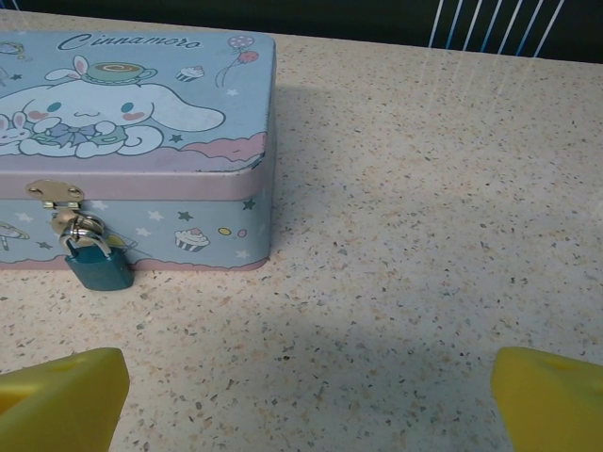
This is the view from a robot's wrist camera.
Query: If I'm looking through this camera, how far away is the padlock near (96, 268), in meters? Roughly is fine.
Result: 0.18 meters
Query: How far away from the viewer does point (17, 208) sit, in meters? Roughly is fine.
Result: 0.16 meters
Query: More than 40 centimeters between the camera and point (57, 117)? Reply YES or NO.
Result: NO
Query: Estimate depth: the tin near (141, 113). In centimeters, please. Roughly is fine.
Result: 17 centimeters
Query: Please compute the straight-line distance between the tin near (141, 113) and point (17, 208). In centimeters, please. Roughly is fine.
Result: 7 centimeters
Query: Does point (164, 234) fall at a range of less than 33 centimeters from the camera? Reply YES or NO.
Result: YES
